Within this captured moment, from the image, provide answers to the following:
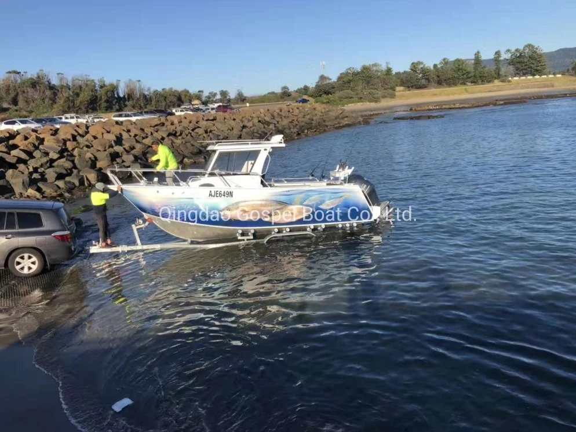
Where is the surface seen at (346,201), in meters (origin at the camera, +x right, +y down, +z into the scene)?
(1.84, -0.46, 13.70)

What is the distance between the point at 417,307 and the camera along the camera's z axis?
8773mm

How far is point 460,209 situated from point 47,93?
70945 millimetres

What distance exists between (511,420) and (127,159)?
2548 cm

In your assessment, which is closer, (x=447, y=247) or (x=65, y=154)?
(x=447, y=247)

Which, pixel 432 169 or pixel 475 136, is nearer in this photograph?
pixel 432 169

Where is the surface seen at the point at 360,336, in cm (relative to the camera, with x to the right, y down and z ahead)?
(130, 216, 784)

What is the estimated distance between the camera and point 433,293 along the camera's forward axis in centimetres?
937

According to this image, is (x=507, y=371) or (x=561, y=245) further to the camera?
(x=561, y=245)

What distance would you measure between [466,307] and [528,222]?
21.3 feet

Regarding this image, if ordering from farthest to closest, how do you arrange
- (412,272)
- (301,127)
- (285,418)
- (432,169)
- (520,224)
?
(301,127), (432,169), (520,224), (412,272), (285,418)

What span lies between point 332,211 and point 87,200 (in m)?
13.4

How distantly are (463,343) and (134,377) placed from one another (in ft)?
17.9

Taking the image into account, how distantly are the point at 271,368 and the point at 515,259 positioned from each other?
708cm

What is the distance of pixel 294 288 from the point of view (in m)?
10.1

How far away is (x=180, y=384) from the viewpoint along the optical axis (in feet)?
22.1

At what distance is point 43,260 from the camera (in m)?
11.4

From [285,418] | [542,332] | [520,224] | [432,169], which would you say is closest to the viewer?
[285,418]

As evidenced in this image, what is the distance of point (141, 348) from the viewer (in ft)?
25.7

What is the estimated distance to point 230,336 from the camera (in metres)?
8.13

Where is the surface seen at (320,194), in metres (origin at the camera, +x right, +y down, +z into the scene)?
(0.99, -0.65, 13.46)

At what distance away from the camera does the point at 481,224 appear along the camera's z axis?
45.4 ft

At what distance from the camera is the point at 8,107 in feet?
215
